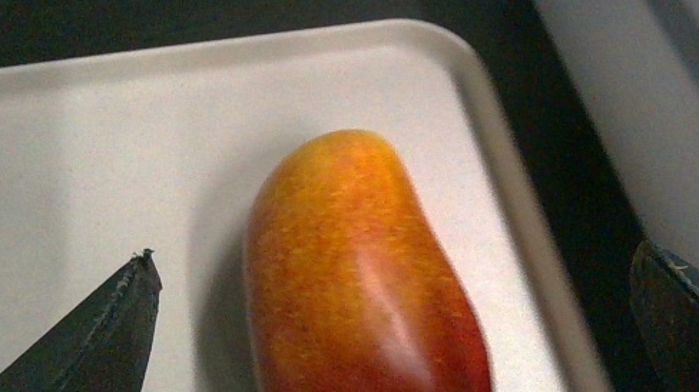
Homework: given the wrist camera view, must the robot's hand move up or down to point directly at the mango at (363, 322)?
down
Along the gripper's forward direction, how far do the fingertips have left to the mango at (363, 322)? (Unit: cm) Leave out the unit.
1.8
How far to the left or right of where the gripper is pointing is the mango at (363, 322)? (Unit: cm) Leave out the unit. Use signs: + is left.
0.4
